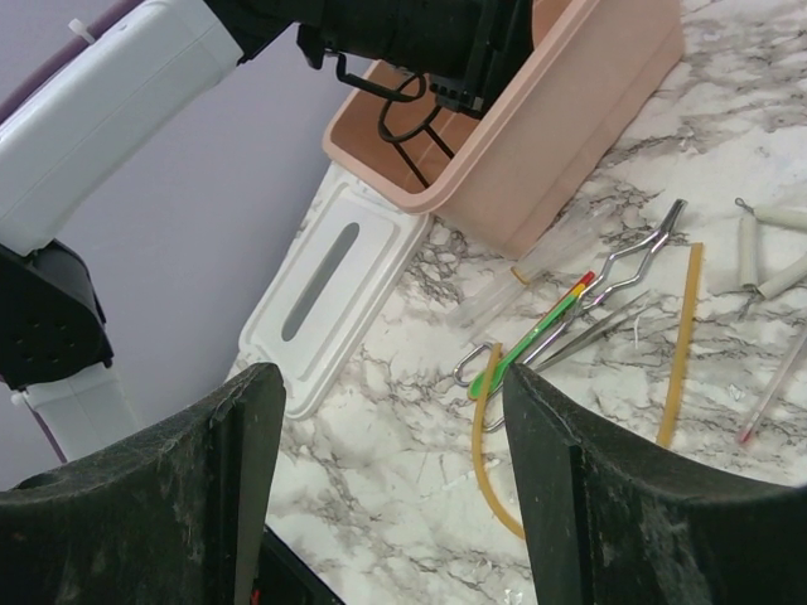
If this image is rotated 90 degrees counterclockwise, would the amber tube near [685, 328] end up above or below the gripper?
above
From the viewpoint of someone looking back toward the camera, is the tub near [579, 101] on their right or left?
left
